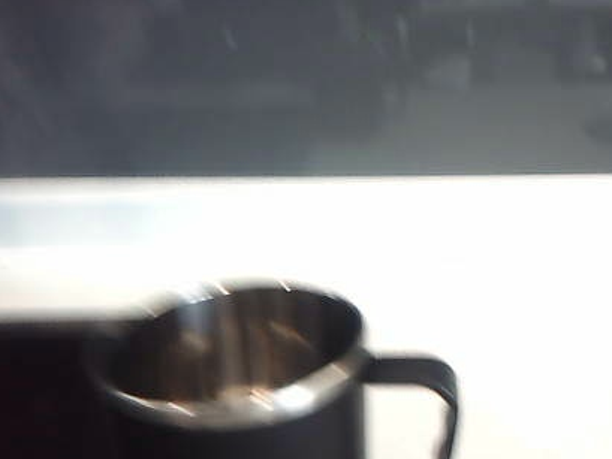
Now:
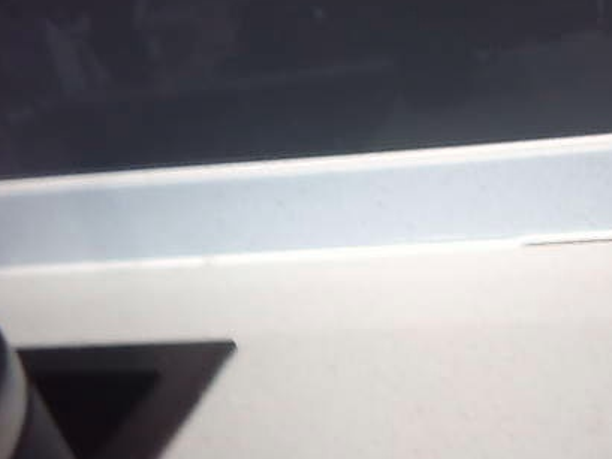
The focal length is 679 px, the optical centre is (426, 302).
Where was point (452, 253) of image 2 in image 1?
[395, 256]
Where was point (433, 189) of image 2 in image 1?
[383, 209]
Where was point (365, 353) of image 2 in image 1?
hidden
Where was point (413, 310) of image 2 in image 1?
[377, 295]
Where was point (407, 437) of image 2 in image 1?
hidden
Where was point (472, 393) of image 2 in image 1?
[431, 346]
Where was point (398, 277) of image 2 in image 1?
[360, 272]
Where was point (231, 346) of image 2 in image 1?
hidden
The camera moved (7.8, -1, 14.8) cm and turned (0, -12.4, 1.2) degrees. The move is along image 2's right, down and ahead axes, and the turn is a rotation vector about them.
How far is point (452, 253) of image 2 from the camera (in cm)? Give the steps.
Same point in image 1: (395, 256)
Lens distortion: small
With the camera's turn undone = (395, 256) rotated by (0, 12.4, -1.2) degrees = (542, 254)
Disparity in x = 542 − 452 = 90 px
Pixels from centre = 542 − 426 = 116 px
Depth = (focal length × move right − pixels from centre × move ahead) ÷ disparity = (679 × 7.8 − 116 × 14.8) ÷ 90 = (5296.2 − 1716.8) ÷ 90 = 3579.4 ÷ 90 = 39.8 cm
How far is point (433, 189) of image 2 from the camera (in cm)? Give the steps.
Same point in image 1: (383, 209)
Lens distortion: small
With the camera's turn undone = (383, 209) rotated by (0, 12.4, -1.2) degrees = (529, 207)
Disparity in x = 529 − 433 = 96 px
Pixels from centre = 529 − 426 = 103 px
Depth = (focal length × move right − pixels from centre × move ahead) ÷ disparity = (679 × 7.8 − 103 × 14.8) ÷ 96 = (5296.2 − 1524.4) ÷ 96 = 3771.8 ÷ 96 = 39.3 cm
